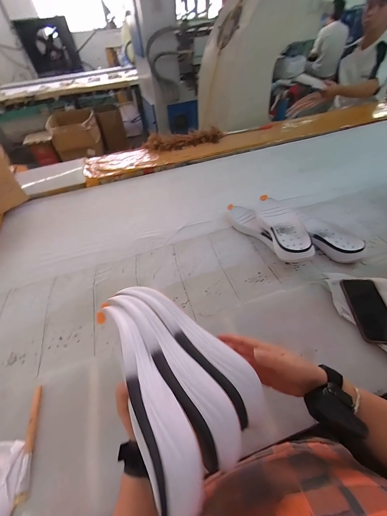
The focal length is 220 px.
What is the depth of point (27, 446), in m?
0.395
